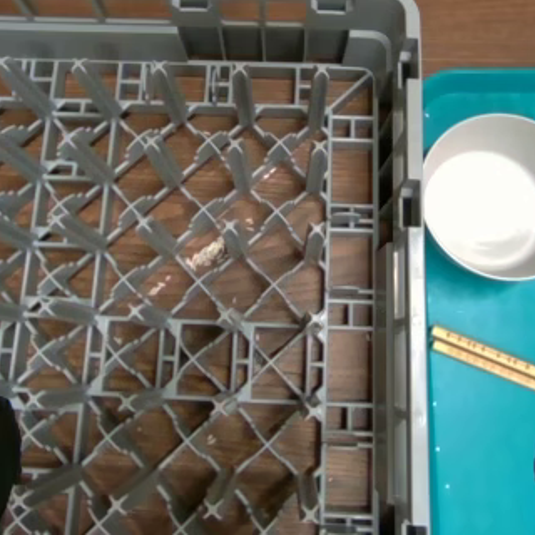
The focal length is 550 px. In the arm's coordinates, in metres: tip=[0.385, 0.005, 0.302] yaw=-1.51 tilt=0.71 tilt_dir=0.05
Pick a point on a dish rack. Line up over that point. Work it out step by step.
Dish rack: at (81, 0)
Spot straight below the gripper: (276, 390)
Offset right in the image ~ -0.144 m
Offset up in the image ~ 0.271 m
Image right, in the arm's axes = (cos(yaw), sin(yaw)) = (cos(-1.51), sin(-1.51)) = (0.061, -0.998)
Image up, in the arm's axes = (-sin(yaw), cos(yaw)) = (0.998, 0.061)
Move = offset right * image right + offset up * image up = -0.144 * (0.061, -0.998) + 0.271 * (0.998, 0.061) = (0.262, 0.160) m
New position = tip + move = (0.385, 0.005) + (0.262, 0.160) = (0.647, 0.165) m
Length of the move = sqrt(0.262**2 + 0.160**2) = 0.307 m
Lined up before moving (within 0.02 m)? 0.307 >= 0.02, so no
